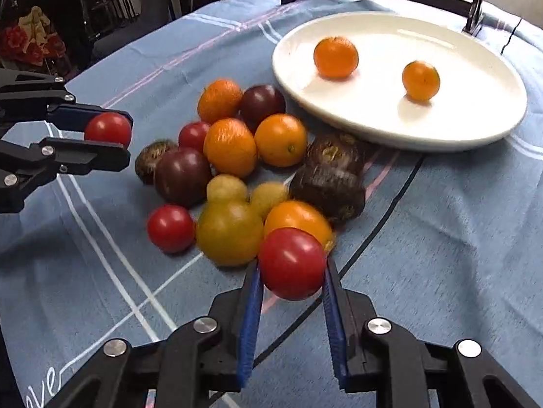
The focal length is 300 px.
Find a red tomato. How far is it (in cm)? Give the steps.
Position in the image: (292, 260)
Edges: (285, 299), (297, 229)
Span in pixels = sqrt((297 - 285)**2 + (299 - 229)**2) = 71 px
Actual span ~ 2.8 cm
Distance = focal length * actual span / span in pixels = 300 * 2.8 / 71 = 11.8 cm
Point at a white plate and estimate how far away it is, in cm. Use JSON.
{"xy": [479, 103], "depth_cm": 24.7}
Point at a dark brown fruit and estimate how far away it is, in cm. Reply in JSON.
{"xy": [183, 171], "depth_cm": 18.8}
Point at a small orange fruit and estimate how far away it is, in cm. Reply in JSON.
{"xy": [230, 145], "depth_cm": 19.7}
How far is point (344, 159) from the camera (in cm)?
19.6
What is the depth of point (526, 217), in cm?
17.1
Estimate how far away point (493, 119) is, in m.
0.22
